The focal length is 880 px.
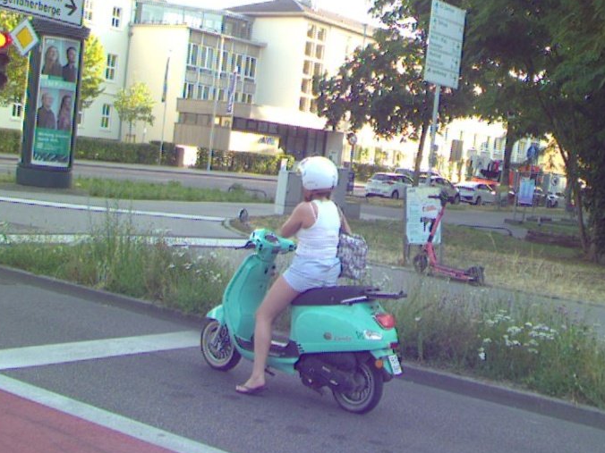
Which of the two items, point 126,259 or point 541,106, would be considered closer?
point 126,259

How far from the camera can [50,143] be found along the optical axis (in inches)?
943

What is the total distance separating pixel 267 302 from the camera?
6.43 metres

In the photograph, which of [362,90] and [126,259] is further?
[362,90]

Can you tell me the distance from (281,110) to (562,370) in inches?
2845

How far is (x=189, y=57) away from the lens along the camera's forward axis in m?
73.8

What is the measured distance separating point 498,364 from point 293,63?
7173 cm

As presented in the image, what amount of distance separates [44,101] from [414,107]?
1811 cm

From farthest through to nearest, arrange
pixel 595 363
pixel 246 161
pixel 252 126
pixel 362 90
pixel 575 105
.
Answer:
1. pixel 252 126
2. pixel 246 161
3. pixel 362 90
4. pixel 575 105
5. pixel 595 363

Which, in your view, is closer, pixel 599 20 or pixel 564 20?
pixel 599 20

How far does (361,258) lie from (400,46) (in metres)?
29.8

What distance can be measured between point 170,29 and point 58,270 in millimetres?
65454

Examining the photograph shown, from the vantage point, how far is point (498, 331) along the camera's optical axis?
8.15 metres

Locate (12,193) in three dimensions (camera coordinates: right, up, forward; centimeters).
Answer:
(-740, 83, 2254)

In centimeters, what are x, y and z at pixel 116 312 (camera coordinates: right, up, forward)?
(-194, -86, 926)

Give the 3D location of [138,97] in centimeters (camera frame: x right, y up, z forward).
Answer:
(-1141, 866, 6104)

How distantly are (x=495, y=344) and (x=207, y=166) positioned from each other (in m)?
52.1

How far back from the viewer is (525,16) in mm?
19034

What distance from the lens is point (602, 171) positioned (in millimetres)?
19959

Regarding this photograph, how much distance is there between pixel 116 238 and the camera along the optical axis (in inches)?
392

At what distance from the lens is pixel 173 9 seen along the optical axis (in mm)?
76697

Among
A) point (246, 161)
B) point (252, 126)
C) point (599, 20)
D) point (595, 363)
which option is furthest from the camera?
point (252, 126)

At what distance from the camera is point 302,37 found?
254 ft
